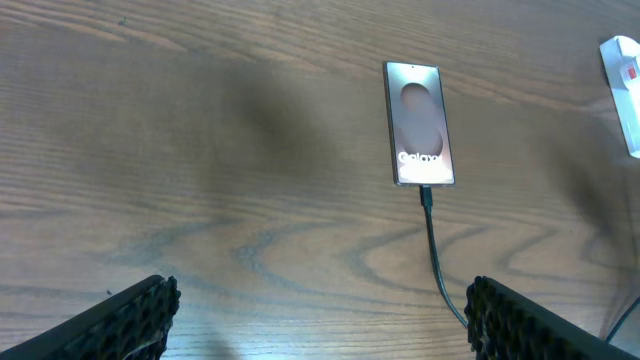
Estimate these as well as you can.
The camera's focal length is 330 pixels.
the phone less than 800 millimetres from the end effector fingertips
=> Yes
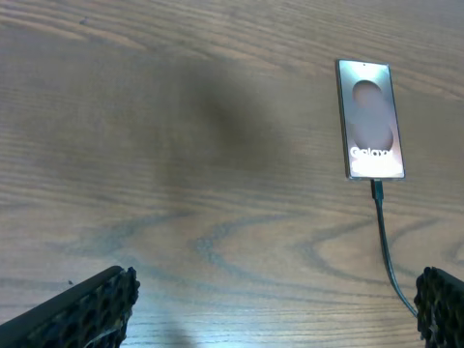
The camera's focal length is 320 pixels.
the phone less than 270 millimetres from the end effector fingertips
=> No
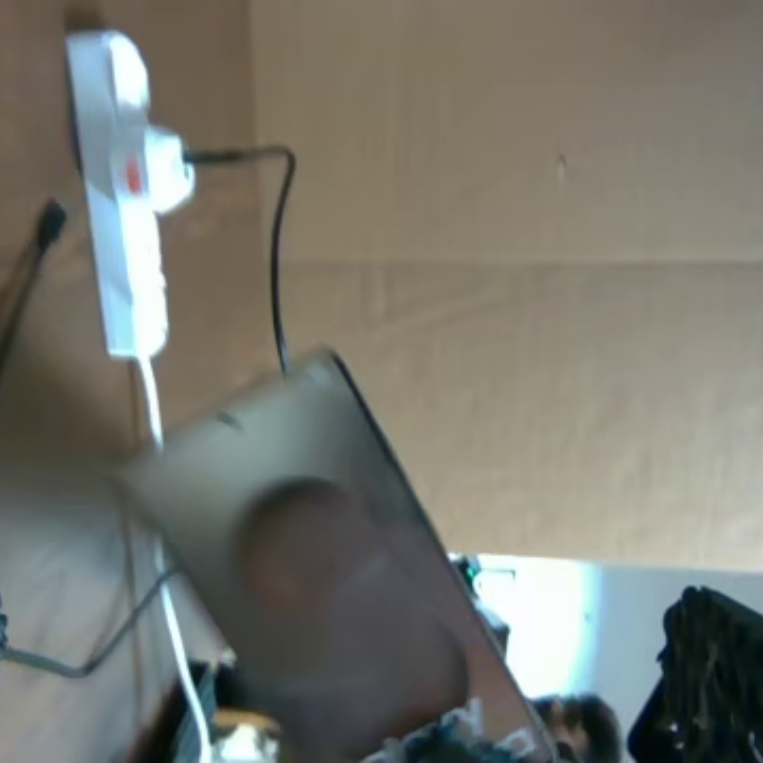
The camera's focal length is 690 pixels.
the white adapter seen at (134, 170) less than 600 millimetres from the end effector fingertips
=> Yes
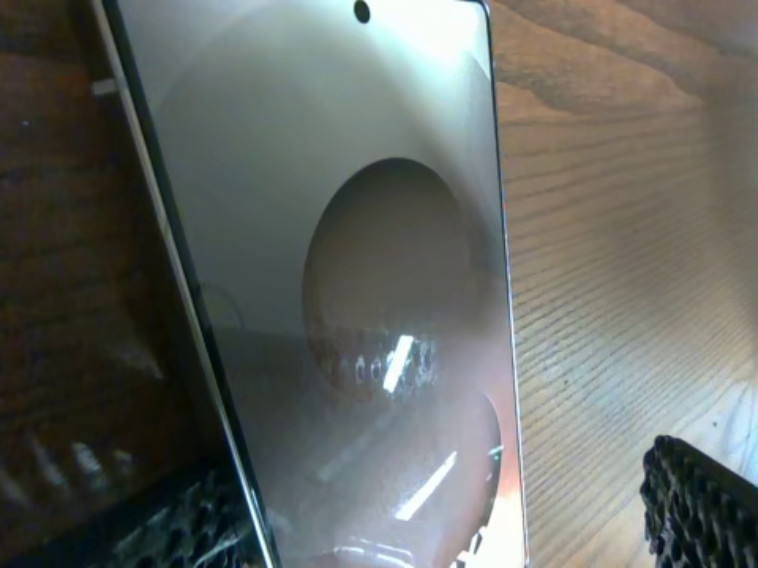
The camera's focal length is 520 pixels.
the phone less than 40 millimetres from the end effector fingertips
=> No
